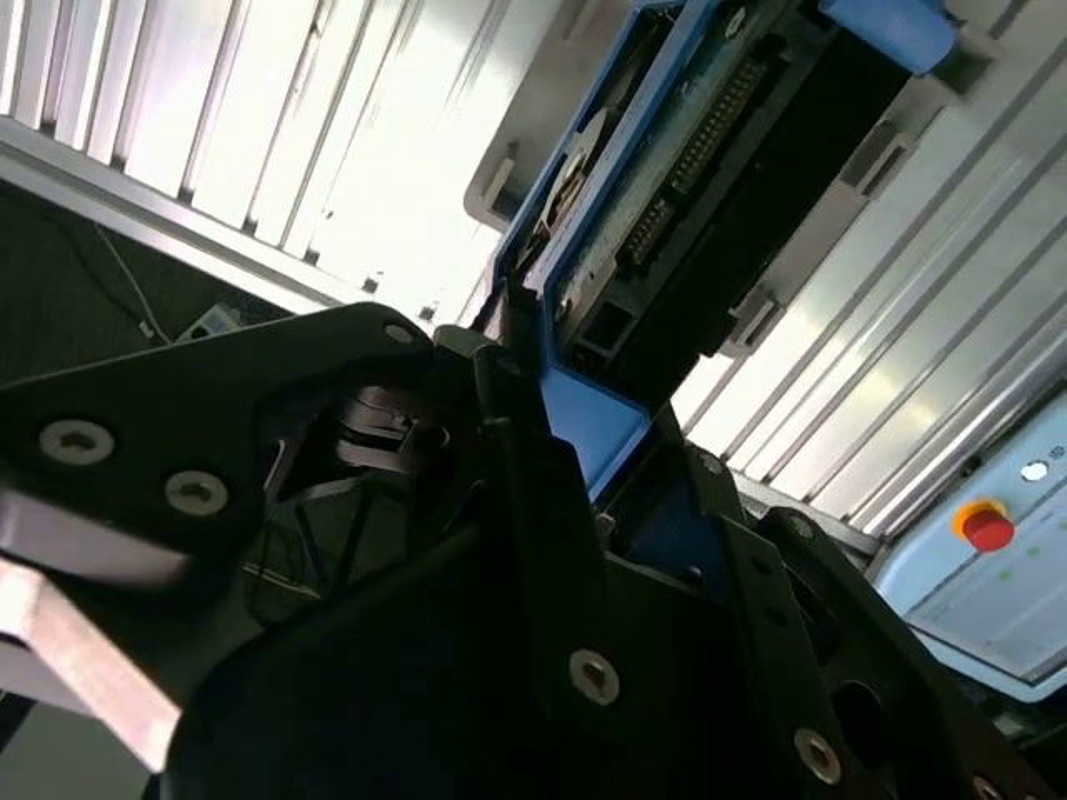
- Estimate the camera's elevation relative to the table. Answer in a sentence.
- The lens's height over the table is 40.3 centimeters.
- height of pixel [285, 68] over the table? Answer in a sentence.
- Pixel [285, 68] is 0.0 centimeters above the table.
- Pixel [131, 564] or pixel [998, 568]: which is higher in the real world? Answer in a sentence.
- Of pixel [131, 564] and pixel [998, 568], pixel [131, 564] is higher.
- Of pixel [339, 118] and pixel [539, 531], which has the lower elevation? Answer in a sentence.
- The one that's lower is pixel [339, 118].
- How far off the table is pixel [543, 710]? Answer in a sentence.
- Relative to the table, the height of pixel [543, 710] is 36.6 centimeters.
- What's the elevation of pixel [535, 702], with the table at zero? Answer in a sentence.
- Pixel [535, 702] is 36.4 centimeters above the table.
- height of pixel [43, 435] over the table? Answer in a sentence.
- Measured up from the table, pixel [43, 435] is at 34.9 centimeters.
